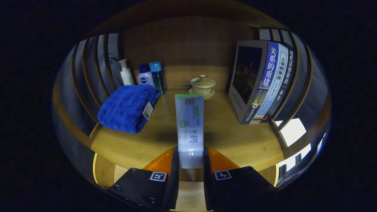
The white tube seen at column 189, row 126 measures 33 mm across.
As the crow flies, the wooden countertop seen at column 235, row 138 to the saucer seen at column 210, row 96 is 178 mm.
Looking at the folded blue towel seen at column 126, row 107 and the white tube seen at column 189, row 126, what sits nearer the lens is the white tube.
